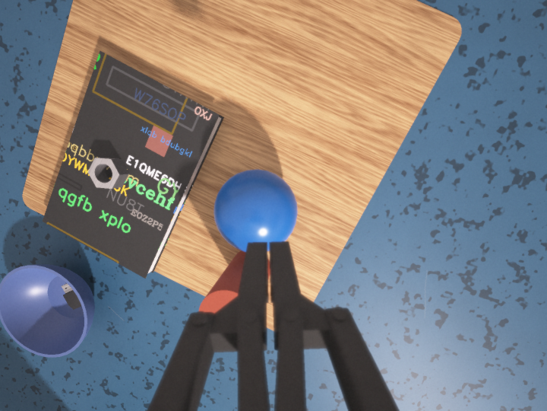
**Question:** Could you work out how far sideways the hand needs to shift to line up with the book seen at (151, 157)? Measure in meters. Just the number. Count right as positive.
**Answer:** -0.102

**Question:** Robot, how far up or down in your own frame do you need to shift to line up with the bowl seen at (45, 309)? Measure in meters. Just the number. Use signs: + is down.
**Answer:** 0.169

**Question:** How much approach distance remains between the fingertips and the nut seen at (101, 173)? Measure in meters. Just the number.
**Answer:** 0.135

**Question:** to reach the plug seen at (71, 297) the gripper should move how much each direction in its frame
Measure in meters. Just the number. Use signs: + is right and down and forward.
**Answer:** -0.201, 0.144, 0.101

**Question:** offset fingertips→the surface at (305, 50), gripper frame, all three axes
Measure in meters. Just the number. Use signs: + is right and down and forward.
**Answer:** 0.034, -0.072, 0.166

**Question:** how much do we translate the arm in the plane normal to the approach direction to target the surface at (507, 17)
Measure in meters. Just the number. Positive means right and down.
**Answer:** 0.186, -0.095

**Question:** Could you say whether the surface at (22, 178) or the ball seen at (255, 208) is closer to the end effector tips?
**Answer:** ball seen at (255, 208)

